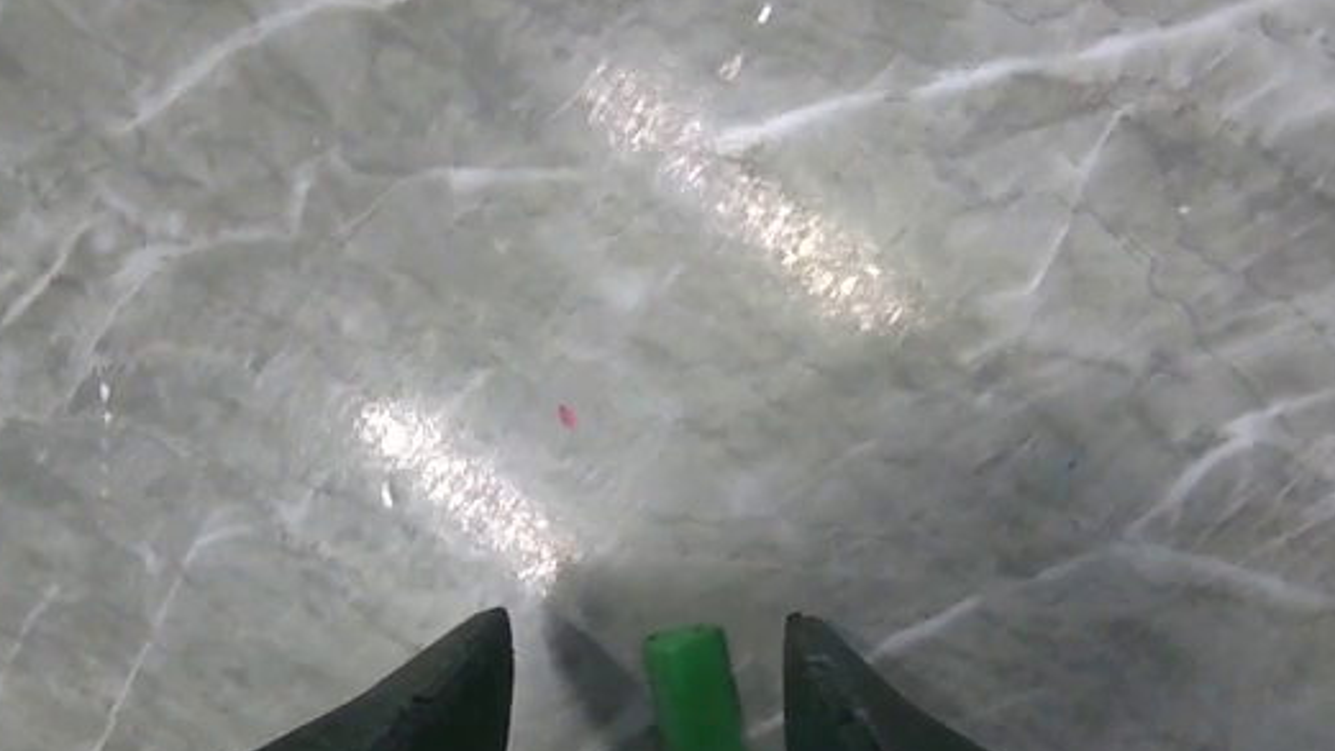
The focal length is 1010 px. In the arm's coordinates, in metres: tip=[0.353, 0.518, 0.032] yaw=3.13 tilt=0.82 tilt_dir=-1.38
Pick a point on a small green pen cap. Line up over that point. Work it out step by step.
Small green pen cap: pixel (690, 667)
Going straight down, the gripper lands at: (658, 627)
Offset right in the image ~ 0.005 m
Offset up in the image ~ -0.005 m
Image right, in the arm's axes = (cos(yaw), sin(yaw)) = (cos(3.13), sin(3.13)) = (-1.000, 0.012)
Image up, in the arm's axes = (-sin(yaw), cos(yaw)) = (-0.012, -1.000)
Move = offset right * image right + offset up * image up = 0.005 * (-1.000, 0.012) + (-0.005) * (-0.012, -1.000) = (-0.005, 0.005) m
Target = tip + move = (0.353, 0.518) + (-0.005, 0.005) = (0.348, 0.523) m
Distance to move = sqrt((-0.005)**2 + 0.005**2) = 0.007 m
Lined up before the move (within 0.02 m)? 0.007 < 0.02, so yes
